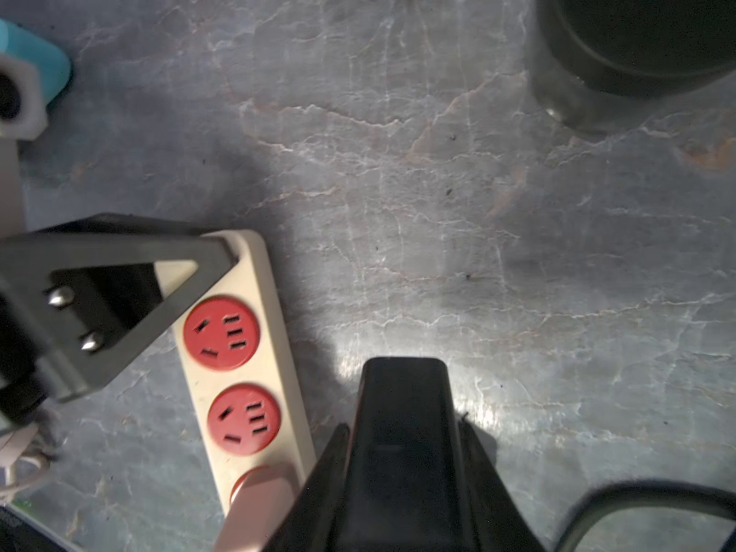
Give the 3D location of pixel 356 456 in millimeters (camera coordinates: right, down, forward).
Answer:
(-2, 40, 75)

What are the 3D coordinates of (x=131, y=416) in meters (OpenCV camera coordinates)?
(-0.192, 0.107, 0.275)

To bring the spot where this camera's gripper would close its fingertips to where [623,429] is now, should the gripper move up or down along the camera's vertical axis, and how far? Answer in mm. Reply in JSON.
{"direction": "down", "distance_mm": 21}

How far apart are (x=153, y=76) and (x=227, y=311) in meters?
0.16

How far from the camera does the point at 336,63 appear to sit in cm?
16.4

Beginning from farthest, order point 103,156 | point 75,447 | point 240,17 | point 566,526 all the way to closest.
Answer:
point 75,447 > point 103,156 > point 240,17 > point 566,526

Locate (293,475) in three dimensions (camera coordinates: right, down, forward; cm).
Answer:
(-3.9, 9.9, 17.1)

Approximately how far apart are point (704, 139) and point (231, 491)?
268 millimetres

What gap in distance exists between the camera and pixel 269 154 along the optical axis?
0.614ft

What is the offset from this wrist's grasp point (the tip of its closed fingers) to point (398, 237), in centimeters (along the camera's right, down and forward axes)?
(0.7, -6.9, 7.1)

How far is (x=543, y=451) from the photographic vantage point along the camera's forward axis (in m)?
0.15

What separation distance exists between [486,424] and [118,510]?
1.117 feet

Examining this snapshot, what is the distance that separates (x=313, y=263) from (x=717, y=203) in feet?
0.63

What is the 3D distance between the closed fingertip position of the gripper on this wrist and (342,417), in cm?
11.0

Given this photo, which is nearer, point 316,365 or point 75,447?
point 316,365

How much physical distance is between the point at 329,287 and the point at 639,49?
0.522 feet

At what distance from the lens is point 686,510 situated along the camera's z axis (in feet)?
0.44

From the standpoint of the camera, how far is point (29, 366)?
0.14 meters

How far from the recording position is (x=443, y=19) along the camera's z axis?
5.56 inches

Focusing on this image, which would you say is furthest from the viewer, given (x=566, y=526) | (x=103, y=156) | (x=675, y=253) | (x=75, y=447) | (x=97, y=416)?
(x=75, y=447)

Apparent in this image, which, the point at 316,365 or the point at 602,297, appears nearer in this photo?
the point at 602,297

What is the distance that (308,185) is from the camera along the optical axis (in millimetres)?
181

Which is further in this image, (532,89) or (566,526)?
(566,526)

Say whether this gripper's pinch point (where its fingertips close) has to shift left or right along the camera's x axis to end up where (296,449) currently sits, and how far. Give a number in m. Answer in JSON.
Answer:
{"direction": "left", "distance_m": 0.048}

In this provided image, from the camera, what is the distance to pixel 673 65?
0.07 meters

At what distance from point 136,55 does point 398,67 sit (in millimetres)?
177

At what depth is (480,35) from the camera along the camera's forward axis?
0.14 meters
